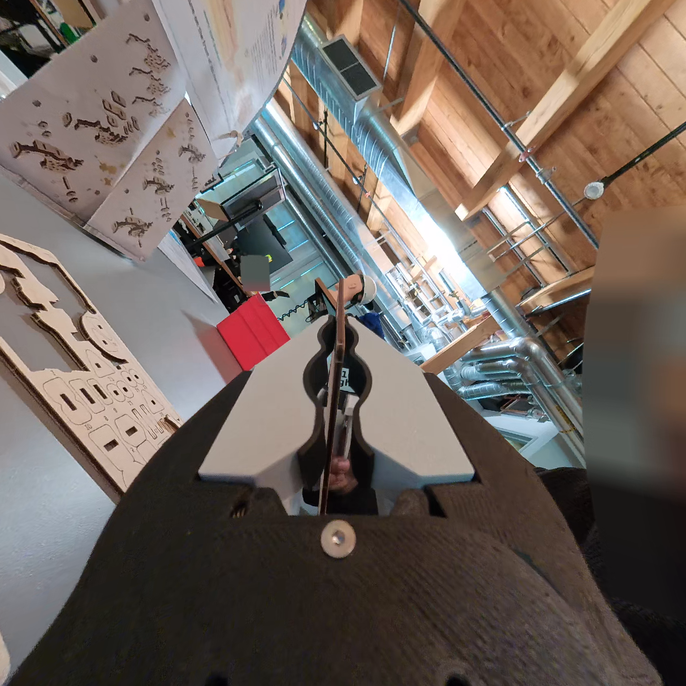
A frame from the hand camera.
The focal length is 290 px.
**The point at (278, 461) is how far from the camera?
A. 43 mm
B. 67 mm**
B

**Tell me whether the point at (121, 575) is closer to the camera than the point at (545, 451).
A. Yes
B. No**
A

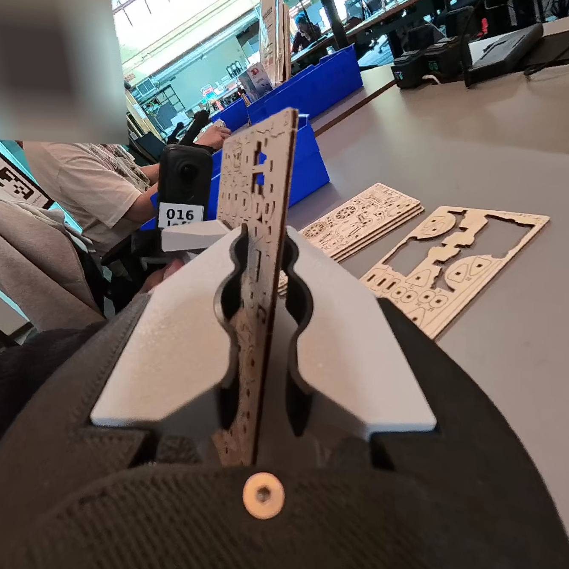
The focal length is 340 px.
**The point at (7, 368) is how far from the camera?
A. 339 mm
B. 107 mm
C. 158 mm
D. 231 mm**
A

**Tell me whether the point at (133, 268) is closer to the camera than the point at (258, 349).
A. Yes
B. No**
B

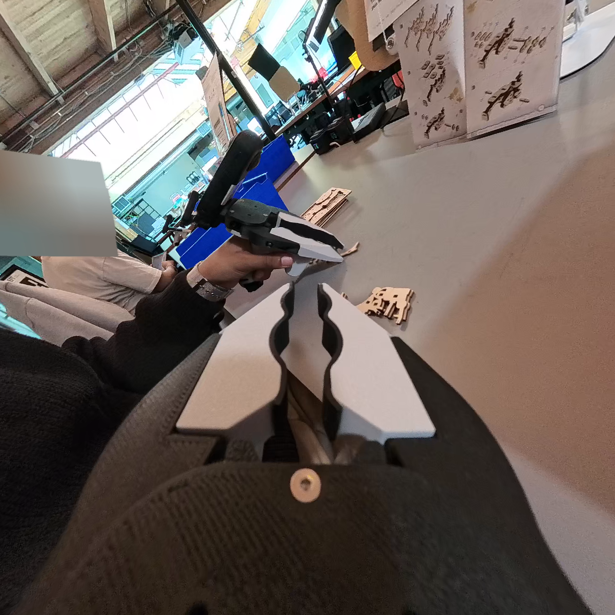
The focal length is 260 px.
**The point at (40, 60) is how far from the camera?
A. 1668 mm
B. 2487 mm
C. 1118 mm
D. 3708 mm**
D

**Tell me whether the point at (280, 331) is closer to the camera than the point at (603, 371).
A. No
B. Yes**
B

